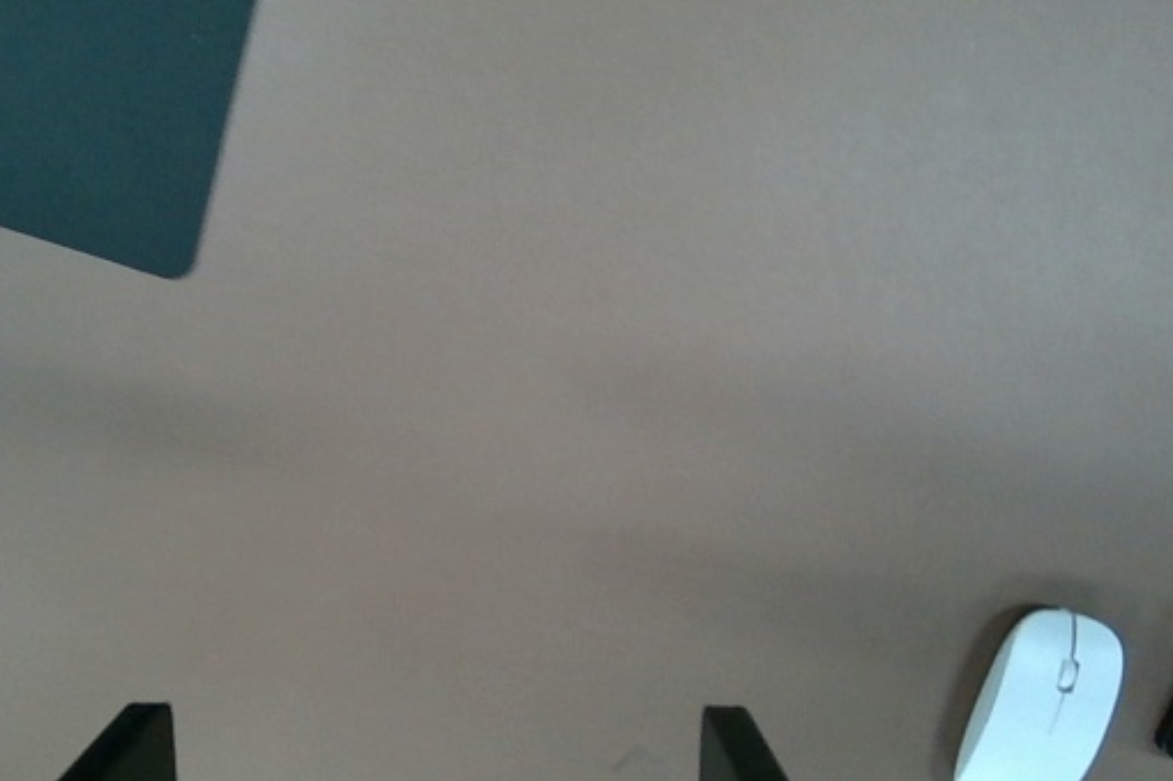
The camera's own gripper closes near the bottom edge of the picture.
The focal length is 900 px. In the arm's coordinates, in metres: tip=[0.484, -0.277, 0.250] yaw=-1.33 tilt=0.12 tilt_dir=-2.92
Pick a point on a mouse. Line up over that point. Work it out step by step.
Mouse: pixel (1040, 713)
Going straight down, the gripper lands at: (472, 437)
Offset right in the image ≈ 0.265 m
Offset up in the image ≈ -0.135 m
Image right, in the arm's axes = (cos(yaw), sin(yaw)) = (cos(-1.33), sin(-1.33)) = (0.238, -0.971)
Image up, in the arm's axes = (-sin(yaw), cos(yaw)) = (0.971, 0.238)
Move = offset right · image right + offset up · image up = 0.265 · (0.238, -0.971) + (-0.135) · (0.971, 0.238) = (-0.068, -0.289) m
Goal = tip + move = (0.484, -0.277) + (-0.068, -0.289) = (0.416, -0.566) m
Length of the move = √((-0.068)² + (-0.289)²) = 0.297 m
Lined up before moving (within 0.02 m)? 0.297 ≥ 0.02, so no
